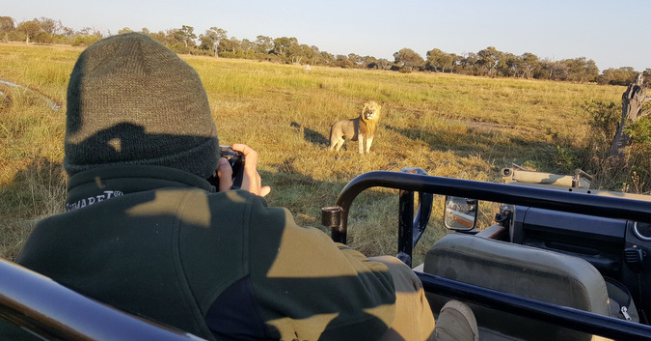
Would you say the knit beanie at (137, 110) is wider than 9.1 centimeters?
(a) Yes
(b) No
a
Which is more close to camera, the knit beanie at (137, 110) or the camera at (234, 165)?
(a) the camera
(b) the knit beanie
b
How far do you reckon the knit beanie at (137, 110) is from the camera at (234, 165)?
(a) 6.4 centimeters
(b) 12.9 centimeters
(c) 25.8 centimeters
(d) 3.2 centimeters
c
